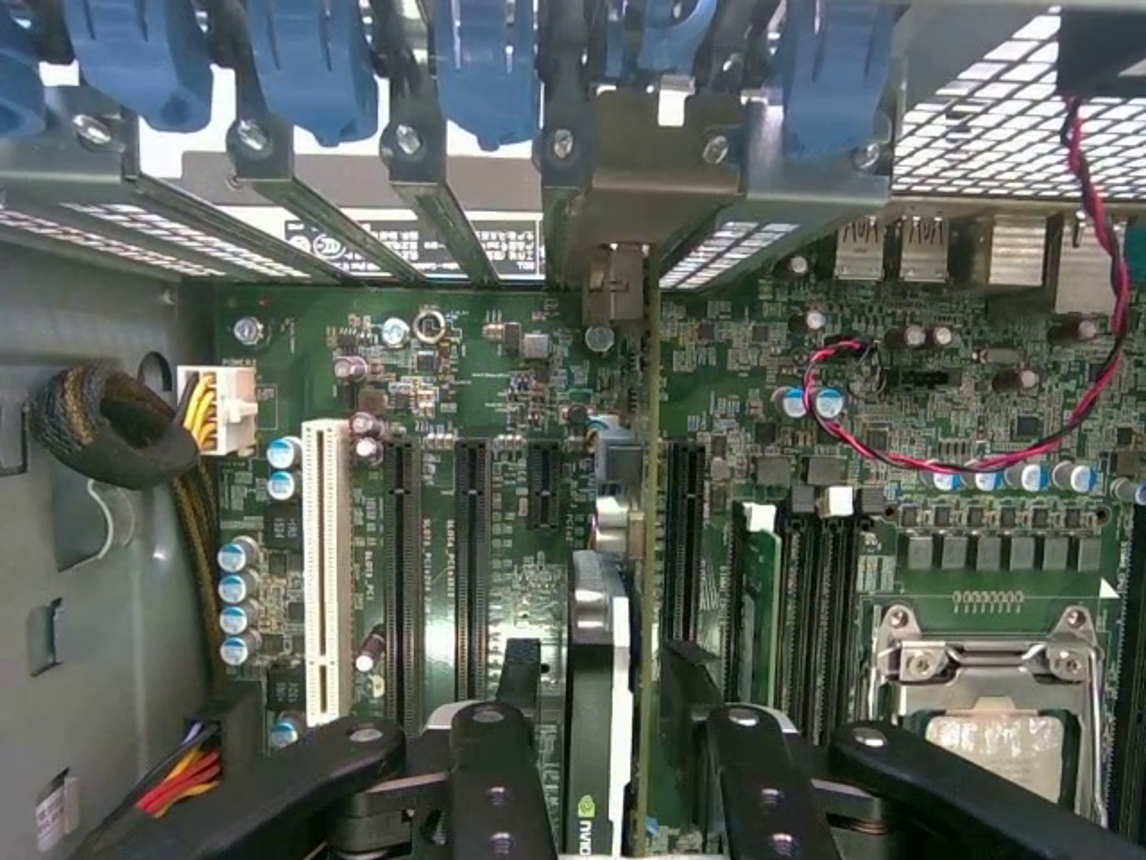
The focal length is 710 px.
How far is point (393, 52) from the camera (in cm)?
8.6
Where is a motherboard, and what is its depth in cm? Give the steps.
Location: (459, 438)
Edge pixels: (258, 575), (1128, 550)
Size in pixels = √((1128 - 258)² + (575 - 550)²) = 870 px
True size ≈ 26.2 cm
Depth = focal length × true size / size in pixels = 710 × 26.2 / 870 = 21.4 cm
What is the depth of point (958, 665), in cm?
21.1
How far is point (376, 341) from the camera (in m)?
0.20
